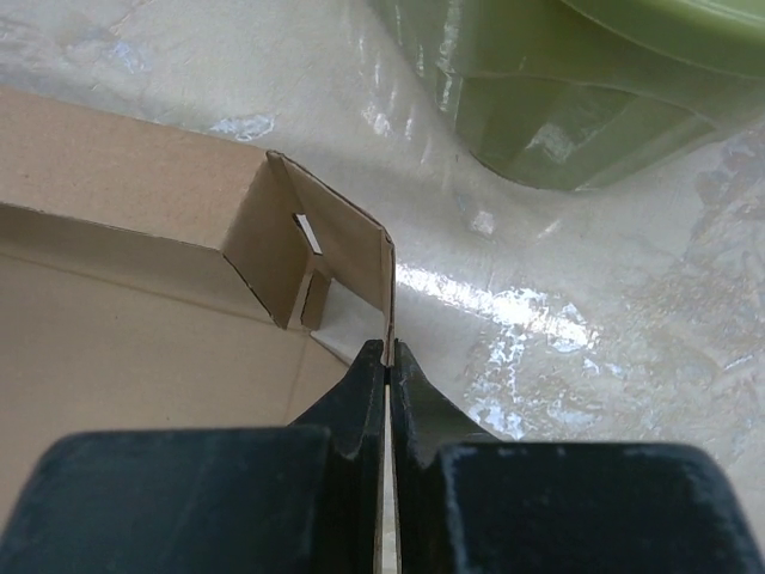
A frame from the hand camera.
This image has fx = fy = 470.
- the box at column 171, row 257 along-axis offset from the fingertips: 0.079 m.
- left/right shift for the box at column 171, row 257: Left 0.107 m.
